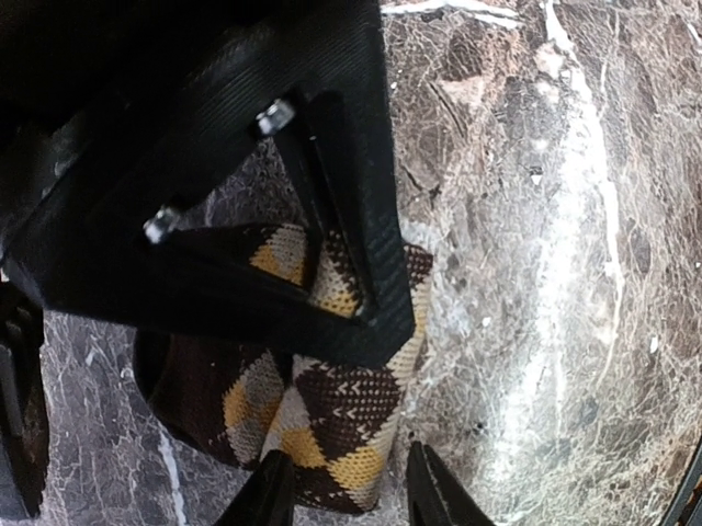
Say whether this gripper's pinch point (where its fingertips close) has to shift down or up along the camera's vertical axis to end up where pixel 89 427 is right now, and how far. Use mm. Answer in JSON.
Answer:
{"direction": "down", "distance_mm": 27}

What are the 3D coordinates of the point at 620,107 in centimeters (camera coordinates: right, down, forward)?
(9.7, -5.5, 9.8)

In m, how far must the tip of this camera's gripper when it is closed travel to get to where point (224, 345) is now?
0.051

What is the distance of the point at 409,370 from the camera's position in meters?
0.094

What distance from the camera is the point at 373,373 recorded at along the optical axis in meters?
0.088

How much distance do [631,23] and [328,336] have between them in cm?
16.1

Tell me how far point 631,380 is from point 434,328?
0.241 feet

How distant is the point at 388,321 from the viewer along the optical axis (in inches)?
3.29

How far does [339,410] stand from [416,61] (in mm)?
110

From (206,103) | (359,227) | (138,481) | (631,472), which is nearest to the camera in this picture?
(206,103)

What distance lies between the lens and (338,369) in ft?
0.282

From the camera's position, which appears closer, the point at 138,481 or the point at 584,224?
the point at 584,224

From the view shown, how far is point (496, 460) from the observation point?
4.19 inches

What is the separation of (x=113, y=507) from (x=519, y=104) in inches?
9.92

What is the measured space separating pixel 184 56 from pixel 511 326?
4.27 inches

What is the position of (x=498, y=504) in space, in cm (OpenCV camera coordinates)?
(5.5, 8.4, 10.6)

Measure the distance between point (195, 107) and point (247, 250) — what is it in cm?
7.3

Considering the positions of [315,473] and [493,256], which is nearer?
[315,473]

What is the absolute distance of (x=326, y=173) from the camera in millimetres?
67

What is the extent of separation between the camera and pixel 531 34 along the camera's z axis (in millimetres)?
105

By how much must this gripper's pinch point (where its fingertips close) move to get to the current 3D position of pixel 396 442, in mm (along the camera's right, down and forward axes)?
(16, 7, 23)

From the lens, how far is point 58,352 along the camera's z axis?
5.76 inches

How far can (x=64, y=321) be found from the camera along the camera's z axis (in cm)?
14.5

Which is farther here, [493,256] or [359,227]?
[493,256]

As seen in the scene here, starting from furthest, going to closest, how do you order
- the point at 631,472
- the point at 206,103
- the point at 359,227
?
the point at 631,472 > the point at 359,227 > the point at 206,103

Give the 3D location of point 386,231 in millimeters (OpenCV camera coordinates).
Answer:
(9, -6, 73)

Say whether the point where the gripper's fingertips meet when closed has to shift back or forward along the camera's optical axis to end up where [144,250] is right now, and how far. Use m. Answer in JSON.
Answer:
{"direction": "back", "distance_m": 0.044}
